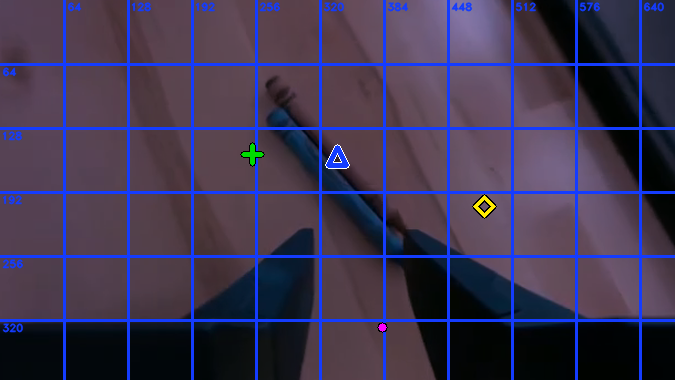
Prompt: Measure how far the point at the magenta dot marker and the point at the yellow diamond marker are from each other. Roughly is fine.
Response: 0.08 metres.

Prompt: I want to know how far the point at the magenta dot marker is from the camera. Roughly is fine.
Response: 0.15 metres.

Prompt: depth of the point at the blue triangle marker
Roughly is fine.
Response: 0.16 metres.

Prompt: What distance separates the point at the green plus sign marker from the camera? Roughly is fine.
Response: 0.15 metres.

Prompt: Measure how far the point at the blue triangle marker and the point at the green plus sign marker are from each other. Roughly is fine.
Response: 0.04 metres.

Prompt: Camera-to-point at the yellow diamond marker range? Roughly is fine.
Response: 0.18 metres.

